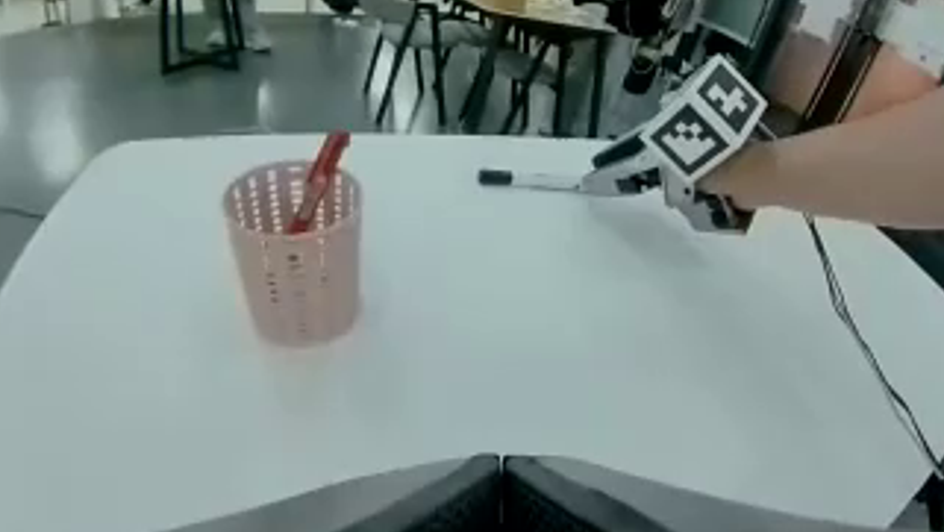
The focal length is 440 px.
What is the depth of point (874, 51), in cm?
267.7
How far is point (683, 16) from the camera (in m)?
3.91
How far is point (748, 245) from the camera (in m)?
0.55
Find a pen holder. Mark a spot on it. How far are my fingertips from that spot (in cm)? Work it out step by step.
Where the fingertips would meet: at (531, 444), depth ≈ 11.0 cm
Pen holder: at (301, 280), depth ≈ 26.6 cm
Forward = object depth - fingertip depth = 26.6 - 11.0 = 15.6 cm
Right of the fingertips ≈ -13.3 cm
Down from the fingertips ≈ -2.8 cm
Total distance = √(forward² + right² + down²) = √(15.6² + (-13.3)² + (-2.8)²) = 20.7 cm
